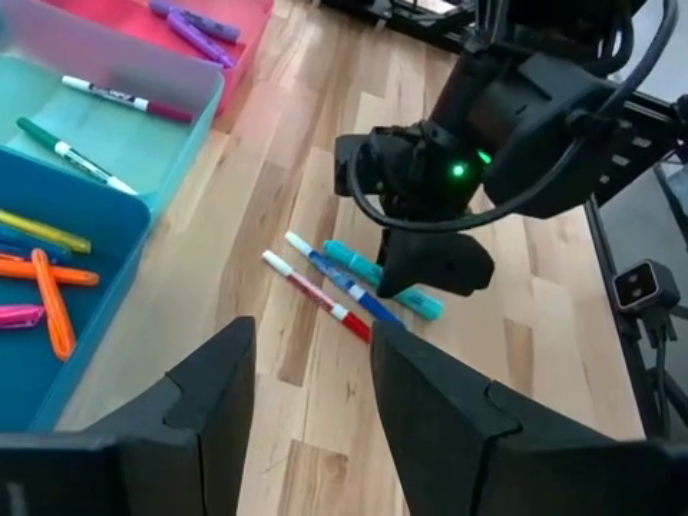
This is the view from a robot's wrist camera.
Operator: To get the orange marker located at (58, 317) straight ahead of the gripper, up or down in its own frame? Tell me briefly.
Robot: It's down in the gripper's frame.
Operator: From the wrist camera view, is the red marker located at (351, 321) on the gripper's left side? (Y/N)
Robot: N
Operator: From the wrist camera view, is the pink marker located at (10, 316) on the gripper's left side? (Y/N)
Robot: Y
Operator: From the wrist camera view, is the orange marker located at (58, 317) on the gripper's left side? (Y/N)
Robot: Y
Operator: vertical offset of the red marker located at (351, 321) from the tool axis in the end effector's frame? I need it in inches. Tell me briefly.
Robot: The gripper should go 5.1 in down.
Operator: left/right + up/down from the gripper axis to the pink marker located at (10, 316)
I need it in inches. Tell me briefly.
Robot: Move 7.8 in to the left and 3.5 in down.
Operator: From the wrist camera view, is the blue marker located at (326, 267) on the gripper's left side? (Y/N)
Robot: N
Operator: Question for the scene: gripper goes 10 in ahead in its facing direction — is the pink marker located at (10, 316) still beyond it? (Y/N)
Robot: N
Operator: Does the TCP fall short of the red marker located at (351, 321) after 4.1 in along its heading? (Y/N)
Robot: Y
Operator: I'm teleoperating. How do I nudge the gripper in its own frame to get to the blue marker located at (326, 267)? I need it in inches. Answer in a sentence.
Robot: Go 1.2 in to the right, 3.7 in down and 11.8 in forward.
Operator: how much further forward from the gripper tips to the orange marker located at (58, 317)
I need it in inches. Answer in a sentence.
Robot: The along-axis distance from the fingertips to the orange marker located at (58, 317) works out to 7.8 in.
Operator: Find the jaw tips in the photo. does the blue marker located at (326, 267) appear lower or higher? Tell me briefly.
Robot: In the photo, the blue marker located at (326, 267) appears higher than the jaw tips.
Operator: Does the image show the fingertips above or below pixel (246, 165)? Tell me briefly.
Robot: The fingertips appear below pixel (246, 165) in the image.
